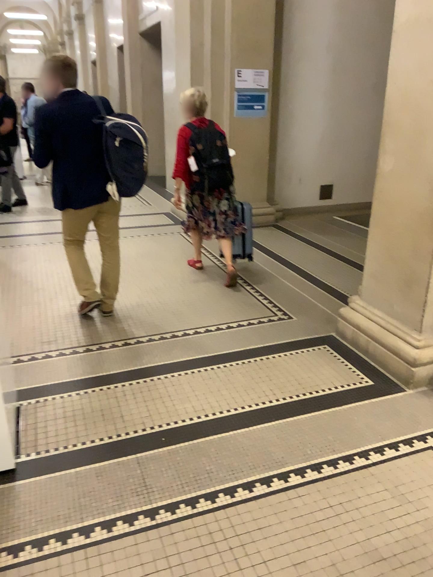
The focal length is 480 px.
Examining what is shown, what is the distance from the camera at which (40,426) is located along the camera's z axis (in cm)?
230

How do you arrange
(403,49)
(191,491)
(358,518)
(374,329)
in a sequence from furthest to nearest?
(374,329), (403,49), (191,491), (358,518)

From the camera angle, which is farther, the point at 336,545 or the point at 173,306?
the point at 173,306

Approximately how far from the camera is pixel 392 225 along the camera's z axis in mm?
2711

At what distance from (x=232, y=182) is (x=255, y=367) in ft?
7.05

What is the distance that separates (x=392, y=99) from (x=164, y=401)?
202cm

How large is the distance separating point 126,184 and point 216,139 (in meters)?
1.06

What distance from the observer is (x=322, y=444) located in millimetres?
2219

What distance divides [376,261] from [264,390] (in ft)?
3.36

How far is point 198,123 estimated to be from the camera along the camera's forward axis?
384 centimetres

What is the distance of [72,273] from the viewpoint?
3391 millimetres

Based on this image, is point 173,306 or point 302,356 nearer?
point 302,356

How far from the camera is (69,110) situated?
2.95 meters

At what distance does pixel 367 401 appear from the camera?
8.34 ft

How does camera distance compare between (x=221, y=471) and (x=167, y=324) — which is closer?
(x=221, y=471)

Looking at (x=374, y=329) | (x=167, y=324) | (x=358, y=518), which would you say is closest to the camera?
(x=358, y=518)

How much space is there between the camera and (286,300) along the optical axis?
12.5 feet

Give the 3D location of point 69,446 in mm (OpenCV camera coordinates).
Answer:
(-669, 724, 2184)

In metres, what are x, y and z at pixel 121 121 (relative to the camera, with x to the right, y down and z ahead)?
(-0.58, -1.00, 2.92)

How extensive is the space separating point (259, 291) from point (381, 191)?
58.1 inches

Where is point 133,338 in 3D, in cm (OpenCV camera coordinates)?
(-56, 34, 319)

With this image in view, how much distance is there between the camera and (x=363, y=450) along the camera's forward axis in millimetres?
2168

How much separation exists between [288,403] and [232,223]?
77.2 inches
